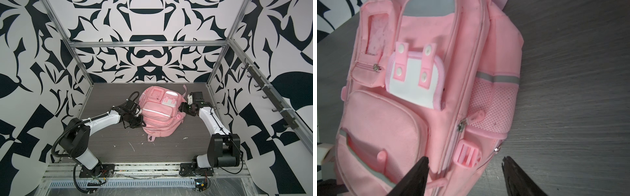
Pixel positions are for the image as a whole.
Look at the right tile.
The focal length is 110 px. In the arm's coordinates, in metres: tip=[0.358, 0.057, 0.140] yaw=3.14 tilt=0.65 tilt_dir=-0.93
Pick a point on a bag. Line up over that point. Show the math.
Bag: pixel (418, 118)
Going straight down, the gripper lands at: (482, 142)
Gap right in the picture ≈ -0.078 m
Gap up in the picture ≈ 0.028 m
Picture right, in the arm's axes = (cos(yaw), sin(yaw)) = (cos(3.14), sin(3.14)) = (-1.000, 0.002)
Picture up, in the arm's axes = (-sin(yaw), cos(yaw)) = (-0.002, -1.000)
Move = gap right × picture right + gap up × picture up = -0.078 × (-1.000, 0.002) + 0.028 × (-0.002, -1.000) = (0.078, -0.028) m
New position = tip + move = (0.358, 0.057) + (0.078, -0.028) = (0.436, 0.029) m
Length of the move = √(0.078² + (-0.028)²) = 0.083 m
Lined up to begin with (within 0.02 m)? 0.083 ≥ 0.02, so no
